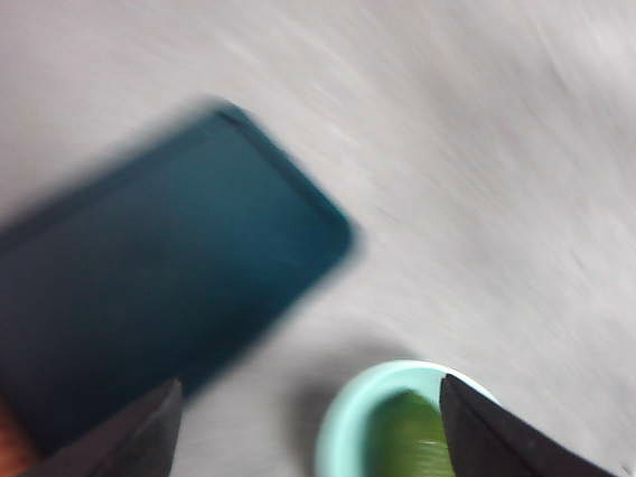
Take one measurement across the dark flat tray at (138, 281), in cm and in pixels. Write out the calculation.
Physical span ≈ 16.1 cm
Edges: (94, 177), (209, 382)
Span in pixels = √((209 - 94)² + (382 - 177)²) = 235 px
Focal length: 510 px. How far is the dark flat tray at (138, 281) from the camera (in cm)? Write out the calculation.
Depth = focal length × physical span / span in pixels = 510 × 16.1 / 235 = 34.9 cm
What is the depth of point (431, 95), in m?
0.448
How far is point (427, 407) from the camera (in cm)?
30.4
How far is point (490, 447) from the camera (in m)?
0.093
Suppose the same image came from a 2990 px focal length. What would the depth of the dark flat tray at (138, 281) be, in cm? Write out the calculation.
Depth = focal length × physical span / span in pixels = 2990 × 16.1 / 235 = 204.8 cm
